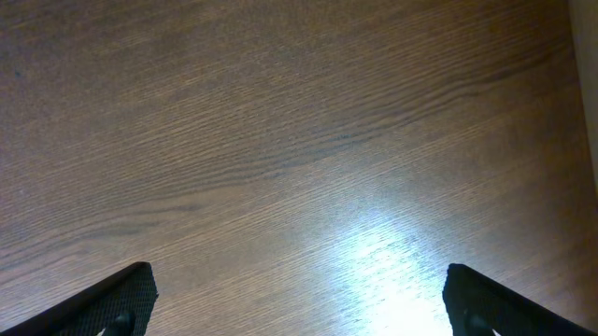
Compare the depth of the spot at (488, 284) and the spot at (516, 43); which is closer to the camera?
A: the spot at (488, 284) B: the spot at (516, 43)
A: the spot at (488, 284)
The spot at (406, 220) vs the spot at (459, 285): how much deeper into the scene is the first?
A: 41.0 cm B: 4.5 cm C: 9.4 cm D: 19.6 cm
D: 19.6 cm
